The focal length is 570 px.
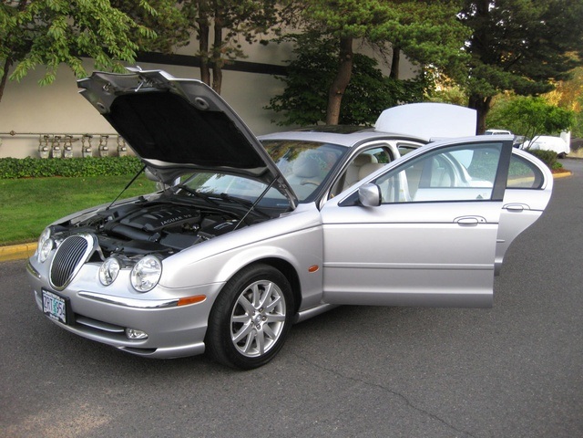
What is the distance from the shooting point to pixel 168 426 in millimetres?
3217

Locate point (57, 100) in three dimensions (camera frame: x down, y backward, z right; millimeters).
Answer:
(-2858, -13797, -5662)

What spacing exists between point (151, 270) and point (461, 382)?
7.18ft

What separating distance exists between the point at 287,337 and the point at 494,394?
1521mm

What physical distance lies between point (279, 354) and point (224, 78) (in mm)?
13560

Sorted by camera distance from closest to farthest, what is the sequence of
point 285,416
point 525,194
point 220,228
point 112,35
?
point 285,416 → point 220,228 → point 525,194 → point 112,35

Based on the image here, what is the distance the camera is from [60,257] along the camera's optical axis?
3820 mm

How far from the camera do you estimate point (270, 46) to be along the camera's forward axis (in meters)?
17.3

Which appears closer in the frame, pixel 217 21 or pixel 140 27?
pixel 140 27

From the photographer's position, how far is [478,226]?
4145mm

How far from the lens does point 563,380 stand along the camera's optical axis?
3924mm

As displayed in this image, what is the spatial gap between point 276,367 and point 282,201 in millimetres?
1278

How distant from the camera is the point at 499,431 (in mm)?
3277

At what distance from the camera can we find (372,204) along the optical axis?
13.6 feet

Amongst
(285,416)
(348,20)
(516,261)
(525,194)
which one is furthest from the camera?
(348,20)

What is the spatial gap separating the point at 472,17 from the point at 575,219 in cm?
1143

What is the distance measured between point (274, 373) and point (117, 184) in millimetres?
8735

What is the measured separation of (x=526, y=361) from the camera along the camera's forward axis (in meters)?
4.23

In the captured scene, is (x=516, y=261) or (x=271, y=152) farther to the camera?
(x=516, y=261)

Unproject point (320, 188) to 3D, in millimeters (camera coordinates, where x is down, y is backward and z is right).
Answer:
(-244, -4551, 229)

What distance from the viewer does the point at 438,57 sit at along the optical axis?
13.1m

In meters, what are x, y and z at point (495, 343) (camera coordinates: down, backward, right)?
(0.99, -4.55, 1.63)

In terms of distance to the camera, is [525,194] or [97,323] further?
[525,194]
